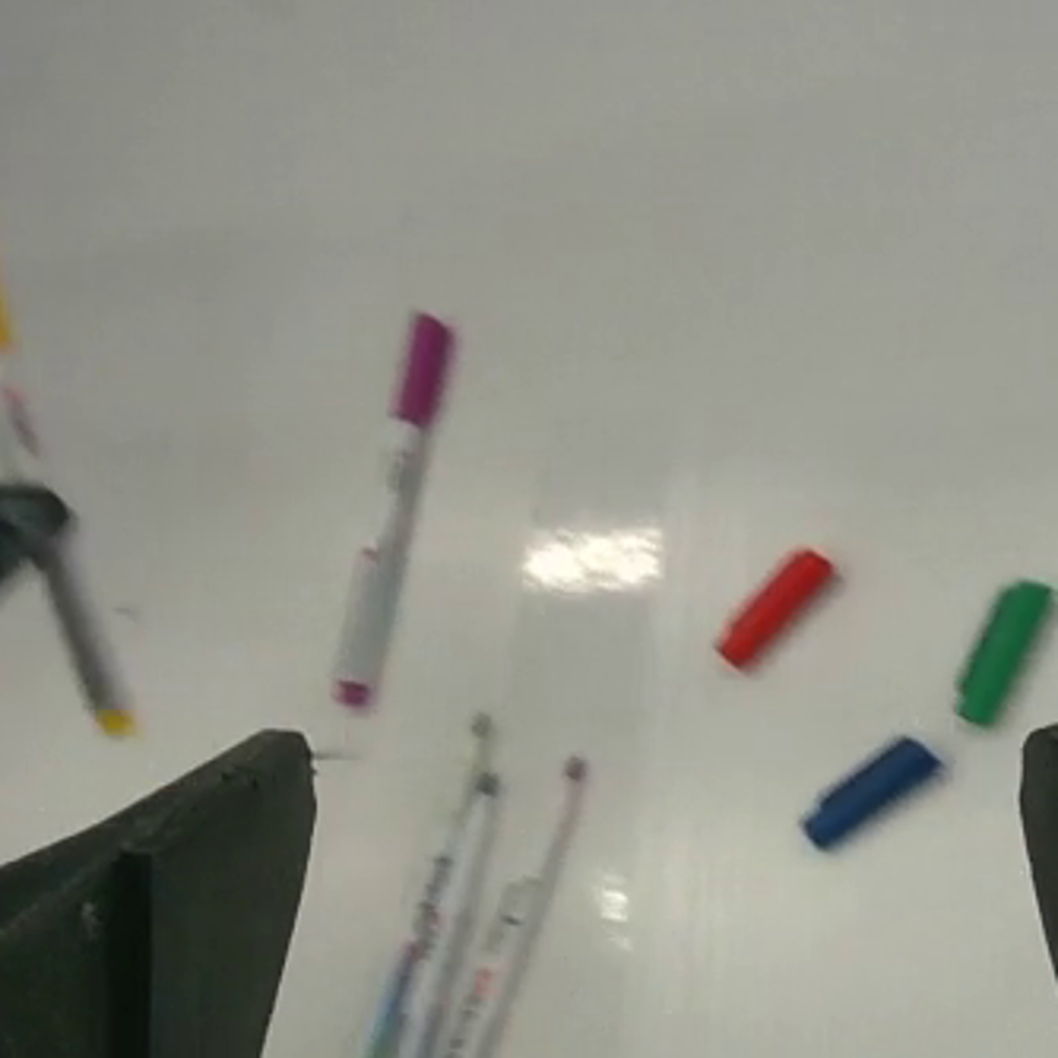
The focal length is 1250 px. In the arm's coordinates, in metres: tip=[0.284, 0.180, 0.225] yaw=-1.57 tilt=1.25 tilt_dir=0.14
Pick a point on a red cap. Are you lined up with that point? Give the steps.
Red cap: at (777, 606)
Where the gripper would land, going straight down: (976, 917)
Error right in the image ≈ -0.048 m
Error up in the image ≈ 0.089 m
Image right, in the arm's axes = (cos(yaw), sin(yaw)) = (cos(-1.57), sin(-1.57)) = (0.001, -1.000)
Image up, in the arm's axes = (-sin(yaw), cos(yaw)) = (1.000, 0.001)
Move = error right * image right + error up * image up = -0.048 * (0.001, -1.000) + 0.089 * (1.000, 0.001) = (0.089, 0.048) m
Goal = tip + move = (0.284, 0.180) + (0.089, 0.048) = (0.373, 0.228) m
Length of the move = sqrt(0.089^2 + 0.048^2) = 0.101 m
Lined up (within 0.02 m)? 0.101 >= 0.02, so no
